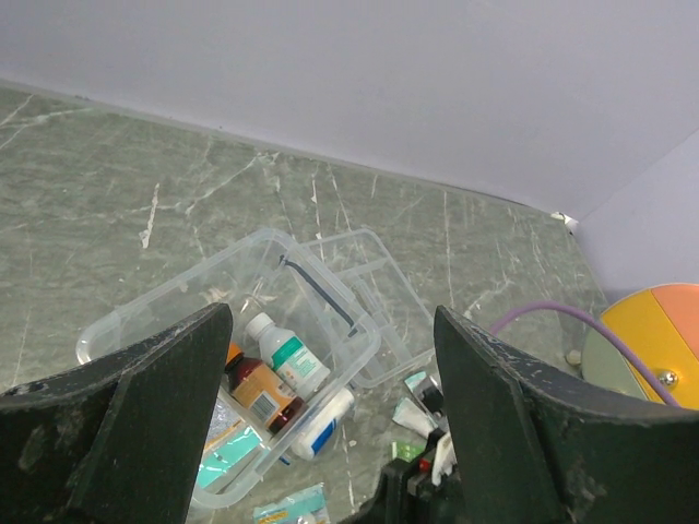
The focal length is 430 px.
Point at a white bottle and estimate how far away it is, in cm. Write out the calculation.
Position in the image: (285, 354)
Opposite edges: (272, 367), (300, 340)
Size in the image = √((300 - 272)² + (367 - 340)²) = 39 px
Real size ≈ 4.1 cm
Distance from the camera = focal length · real size / size in the image = 430 · 4.1 / 39 = 45.2 cm
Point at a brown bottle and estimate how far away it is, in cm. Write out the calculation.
Position in the image: (260, 392)
Opposite edges: (239, 403), (271, 370)
Size in the image = √((271 - 239)² + (403 - 370)²) = 46 px
Real size ≈ 4.3 cm
Distance from the camera = focal length · real size / size in the image = 430 · 4.3 / 46 = 40.2 cm
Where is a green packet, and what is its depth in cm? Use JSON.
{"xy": [304, 507], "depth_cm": 41.2}
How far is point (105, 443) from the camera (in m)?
0.08
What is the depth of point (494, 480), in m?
0.10
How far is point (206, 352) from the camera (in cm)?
13.3
